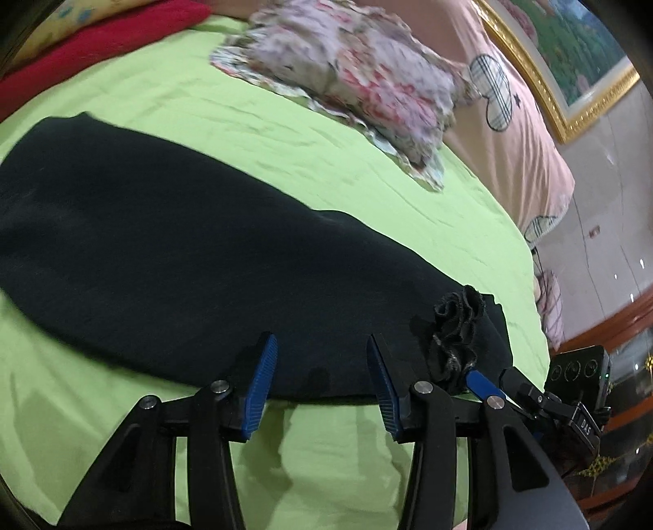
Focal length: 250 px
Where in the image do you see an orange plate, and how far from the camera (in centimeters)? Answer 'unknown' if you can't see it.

unknown

What is the Euclidean distance between the black pants @ [172, 245] and the point at [299, 168] in centimeters? No need to be exact. Answer 'unknown' if you can't see it.

17 cm

Is the point at [282, 311] nearer to the camera than the point at [190, 81], or the other way round?

the point at [282, 311]

i need the depth for the floral pillow @ [351, 78]
I need it in centimeters. No need to be exact. Answer 'unknown' if you can't see it.

31 cm

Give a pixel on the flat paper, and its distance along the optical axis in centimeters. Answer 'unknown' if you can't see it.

unknown

Under 70 cm from the camera, the point at [374, 185]?

yep

